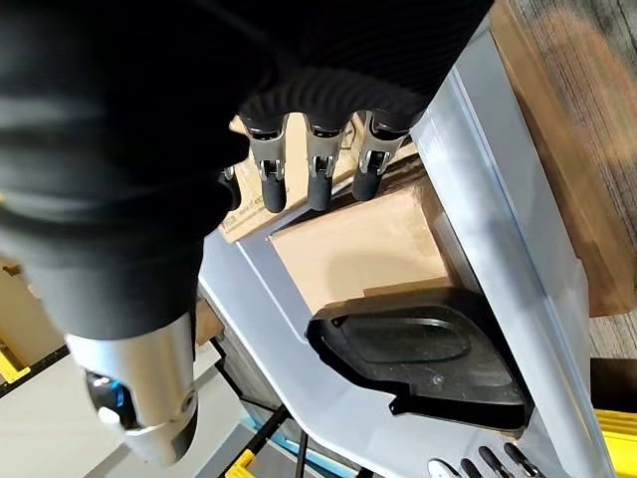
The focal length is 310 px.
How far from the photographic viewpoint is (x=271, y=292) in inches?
19.33

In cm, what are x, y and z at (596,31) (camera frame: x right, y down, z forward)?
(38.2, -29.3, 39.9)

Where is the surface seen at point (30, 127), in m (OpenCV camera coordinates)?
(-0.040, -0.019, 0.046)

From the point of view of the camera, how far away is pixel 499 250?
6.29 inches

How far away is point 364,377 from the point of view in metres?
0.413

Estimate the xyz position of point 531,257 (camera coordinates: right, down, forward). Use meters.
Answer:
(0.119, 0.001, 0.165)

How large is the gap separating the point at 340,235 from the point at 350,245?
0.048 feet

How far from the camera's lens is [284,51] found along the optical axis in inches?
2.40

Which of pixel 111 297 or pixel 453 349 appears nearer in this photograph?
pixel 111 297

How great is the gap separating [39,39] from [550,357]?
0.230m

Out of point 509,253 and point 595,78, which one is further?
point 595,78

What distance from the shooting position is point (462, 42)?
0.075m

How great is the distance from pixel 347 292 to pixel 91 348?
31.4cm

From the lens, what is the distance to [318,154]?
141 mm

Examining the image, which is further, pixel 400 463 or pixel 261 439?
pixel 261 439

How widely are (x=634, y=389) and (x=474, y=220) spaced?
2.562 feet

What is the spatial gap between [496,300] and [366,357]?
23.4cm

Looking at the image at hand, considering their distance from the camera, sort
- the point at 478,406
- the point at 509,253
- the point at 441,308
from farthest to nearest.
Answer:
the point at 478,406 → the point at 441,308 → the point at 509,253

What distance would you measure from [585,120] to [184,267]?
0.619 meters

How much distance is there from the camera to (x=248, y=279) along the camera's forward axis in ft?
1.567

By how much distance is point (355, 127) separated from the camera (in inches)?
8.34

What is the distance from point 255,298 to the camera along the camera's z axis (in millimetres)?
483

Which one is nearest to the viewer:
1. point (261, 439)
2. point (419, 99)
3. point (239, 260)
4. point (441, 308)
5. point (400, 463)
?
point (419, 99)
